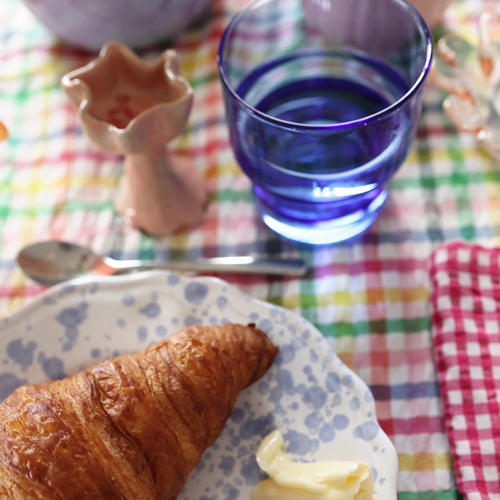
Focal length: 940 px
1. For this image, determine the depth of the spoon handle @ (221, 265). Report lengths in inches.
16.6 in.
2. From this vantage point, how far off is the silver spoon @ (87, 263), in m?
0.425 m.
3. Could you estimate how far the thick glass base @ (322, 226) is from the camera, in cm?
42.5 cm.
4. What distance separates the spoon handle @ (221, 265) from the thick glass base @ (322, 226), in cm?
4.9 cm.
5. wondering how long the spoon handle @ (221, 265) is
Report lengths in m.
0.089 m.
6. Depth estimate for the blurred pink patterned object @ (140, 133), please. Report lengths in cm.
38.5 cm.
